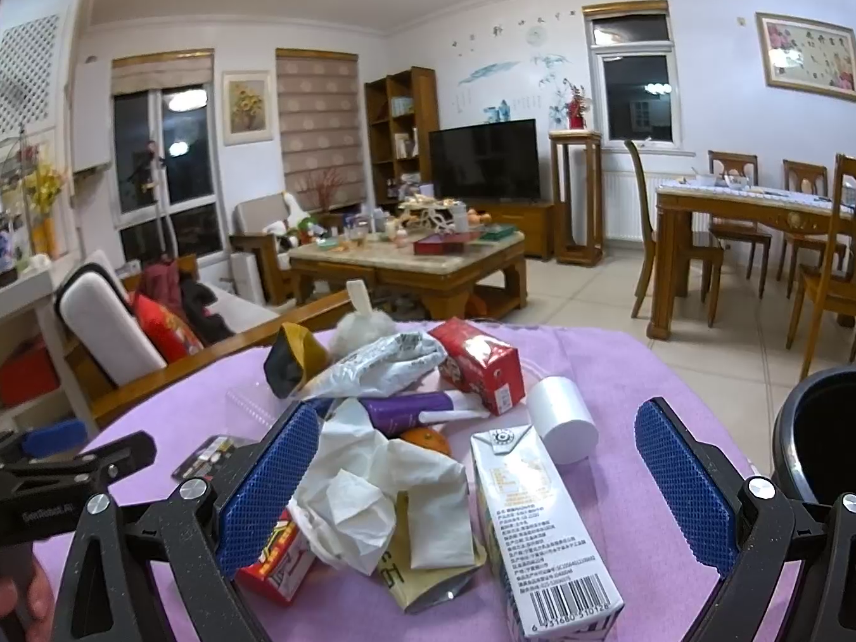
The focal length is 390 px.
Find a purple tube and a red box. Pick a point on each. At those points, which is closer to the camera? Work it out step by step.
Purple tube: at (419, 409), depth ≈ 24.4 cm
Red box: at (483, 364), depth ≈ 27.7 cm
Compare the depths: 24.4 < 27.7
Closer: purple tube
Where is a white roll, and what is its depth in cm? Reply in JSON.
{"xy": [562, 418], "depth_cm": 22.5}
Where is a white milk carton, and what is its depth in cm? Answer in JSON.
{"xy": [540, 535], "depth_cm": 13.9}
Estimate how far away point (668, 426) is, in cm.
8.5
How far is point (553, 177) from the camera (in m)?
3.156
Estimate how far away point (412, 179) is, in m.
4.104
